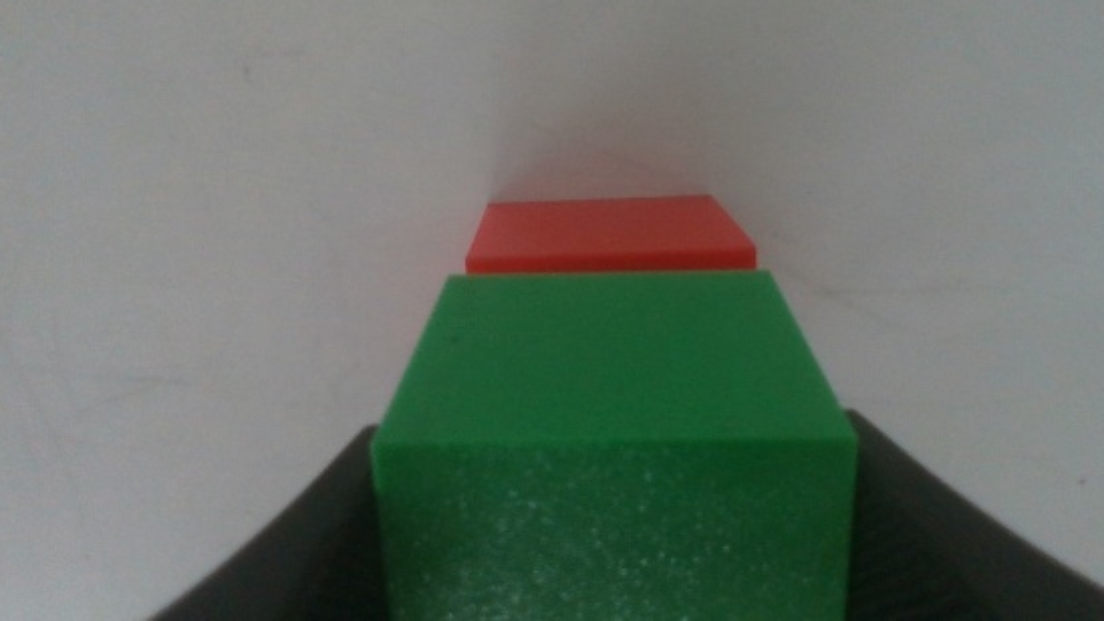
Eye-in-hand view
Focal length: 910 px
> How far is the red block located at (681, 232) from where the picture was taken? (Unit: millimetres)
about 175 millimetres
